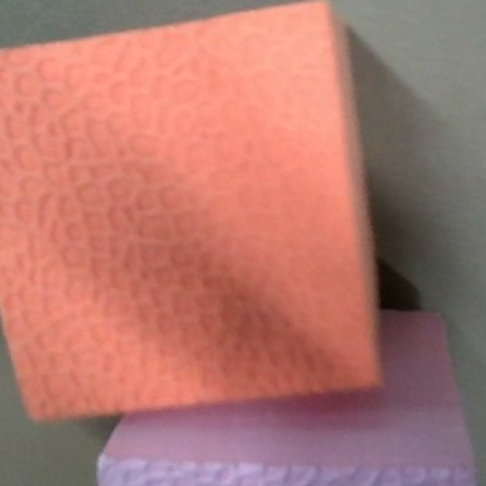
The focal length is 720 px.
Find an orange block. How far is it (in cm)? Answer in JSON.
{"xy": [165, 183], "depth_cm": 10.5}
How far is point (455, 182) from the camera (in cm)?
16.8
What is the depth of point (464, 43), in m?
0.160
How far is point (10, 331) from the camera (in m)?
0.113
